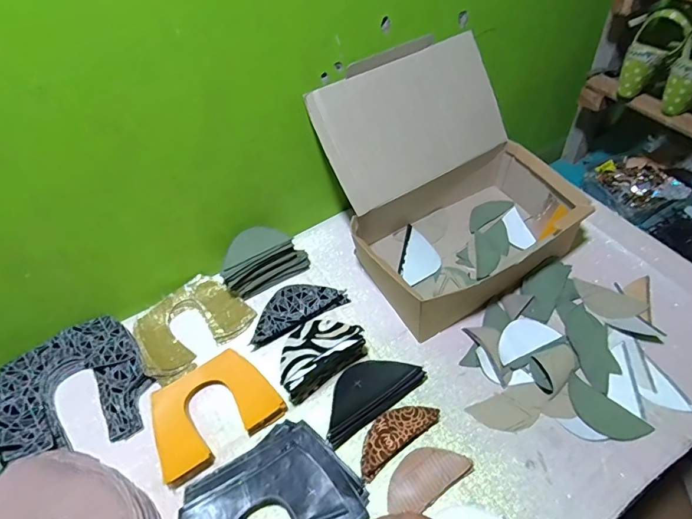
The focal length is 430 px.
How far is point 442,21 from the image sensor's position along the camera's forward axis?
0.657 m

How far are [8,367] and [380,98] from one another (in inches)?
25.93

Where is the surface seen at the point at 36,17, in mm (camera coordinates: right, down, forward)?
(-299, -236, 443)

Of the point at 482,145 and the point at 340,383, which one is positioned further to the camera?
the point at 482,145

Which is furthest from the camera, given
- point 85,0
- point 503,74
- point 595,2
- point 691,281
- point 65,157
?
point 503,74

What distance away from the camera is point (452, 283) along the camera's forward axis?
643 mm

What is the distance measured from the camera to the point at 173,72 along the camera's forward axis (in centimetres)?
51.9

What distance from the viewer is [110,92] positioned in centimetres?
50.1

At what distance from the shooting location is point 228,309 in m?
0.683

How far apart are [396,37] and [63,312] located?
24.59 inches

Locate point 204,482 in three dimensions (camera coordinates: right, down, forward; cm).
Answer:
(-16.3, 26.0, 51.6)

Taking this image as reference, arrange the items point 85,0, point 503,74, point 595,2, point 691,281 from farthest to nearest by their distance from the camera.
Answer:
point 503,74 > point 595,2 > point 691,281 > point 85,0

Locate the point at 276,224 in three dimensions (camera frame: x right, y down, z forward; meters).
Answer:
(-0.115, -0.058, 0.741)

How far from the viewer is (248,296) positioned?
70.3 centimetres

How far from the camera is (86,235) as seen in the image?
0.588 meters

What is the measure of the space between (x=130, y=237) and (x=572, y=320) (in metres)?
0.648

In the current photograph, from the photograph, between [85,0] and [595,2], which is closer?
[85,0]

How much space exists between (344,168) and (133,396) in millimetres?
431

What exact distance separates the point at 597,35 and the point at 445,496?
89.2 centimetres

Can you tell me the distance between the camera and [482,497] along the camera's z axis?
49.8cm

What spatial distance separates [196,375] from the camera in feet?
1.980

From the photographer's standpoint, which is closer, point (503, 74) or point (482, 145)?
point (482, 145)

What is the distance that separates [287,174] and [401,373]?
35.2cm
